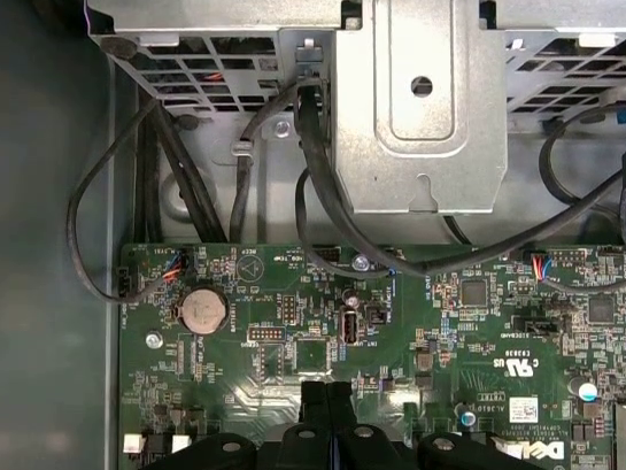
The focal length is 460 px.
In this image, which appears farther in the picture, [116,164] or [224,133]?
[224,133]

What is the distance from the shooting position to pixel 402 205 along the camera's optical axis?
128mm

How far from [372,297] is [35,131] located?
14.8 centimetres

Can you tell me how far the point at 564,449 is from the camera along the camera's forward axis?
21.0 centimetres

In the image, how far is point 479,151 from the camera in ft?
0.421

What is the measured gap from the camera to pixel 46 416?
0.506 ft

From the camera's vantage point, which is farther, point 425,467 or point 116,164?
point 116,164

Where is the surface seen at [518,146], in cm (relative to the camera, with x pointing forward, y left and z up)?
(22.7, -10.2, 4.4)

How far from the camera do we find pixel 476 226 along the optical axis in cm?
22.4

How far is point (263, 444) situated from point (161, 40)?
11.7cm

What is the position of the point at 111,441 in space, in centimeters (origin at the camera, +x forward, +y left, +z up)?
(20.2, 9.0, -9.3)

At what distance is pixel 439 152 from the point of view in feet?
0.420

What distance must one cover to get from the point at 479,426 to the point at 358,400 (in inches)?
2.20

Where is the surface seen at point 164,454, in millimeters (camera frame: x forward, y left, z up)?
(192, 63, -93)

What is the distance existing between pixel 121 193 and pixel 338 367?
12.8 centimetres

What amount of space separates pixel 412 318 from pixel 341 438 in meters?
0.106

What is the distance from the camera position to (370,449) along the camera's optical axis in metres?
0.102

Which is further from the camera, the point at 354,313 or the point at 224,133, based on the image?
the point at 224,133

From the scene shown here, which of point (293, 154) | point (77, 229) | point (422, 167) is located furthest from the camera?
point (293, 154)

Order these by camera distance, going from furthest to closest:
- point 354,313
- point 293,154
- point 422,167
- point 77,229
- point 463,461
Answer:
point 293,154
point 354,313
point 77,229
point 422,167
point 463,461

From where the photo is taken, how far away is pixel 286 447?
105mm

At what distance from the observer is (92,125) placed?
0.185m

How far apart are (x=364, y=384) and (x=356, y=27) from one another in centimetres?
15.0
